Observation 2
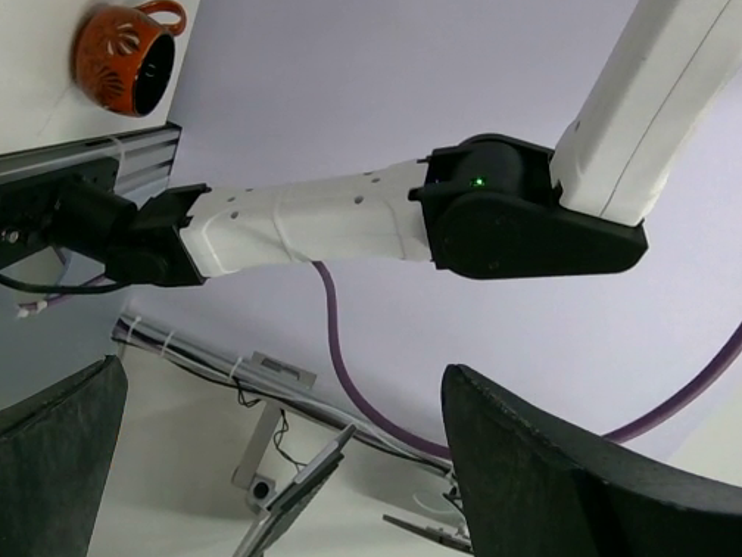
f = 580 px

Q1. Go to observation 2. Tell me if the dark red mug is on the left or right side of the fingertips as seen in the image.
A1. left

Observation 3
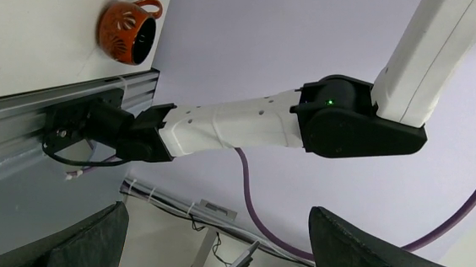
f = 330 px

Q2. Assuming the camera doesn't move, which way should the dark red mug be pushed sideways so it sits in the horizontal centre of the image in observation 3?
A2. right

